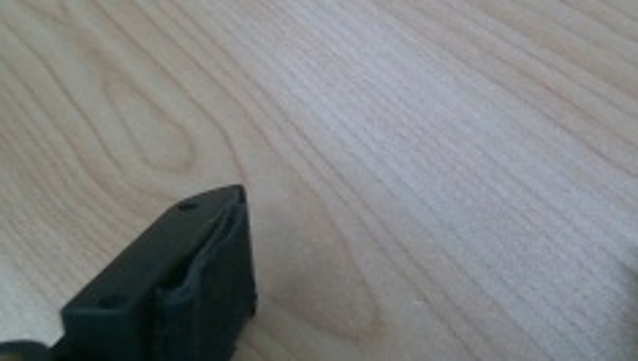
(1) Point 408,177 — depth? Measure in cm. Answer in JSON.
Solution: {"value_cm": 11.4}
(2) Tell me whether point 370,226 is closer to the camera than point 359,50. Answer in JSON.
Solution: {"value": true}
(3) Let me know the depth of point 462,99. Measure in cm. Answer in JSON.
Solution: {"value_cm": 12.1}
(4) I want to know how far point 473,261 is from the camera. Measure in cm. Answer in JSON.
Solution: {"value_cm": 10.4}
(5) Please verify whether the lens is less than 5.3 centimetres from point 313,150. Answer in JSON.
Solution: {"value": false}
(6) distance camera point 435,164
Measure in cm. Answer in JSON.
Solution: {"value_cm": 11.4}
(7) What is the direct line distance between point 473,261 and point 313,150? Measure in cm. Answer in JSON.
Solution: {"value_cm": 3.9}
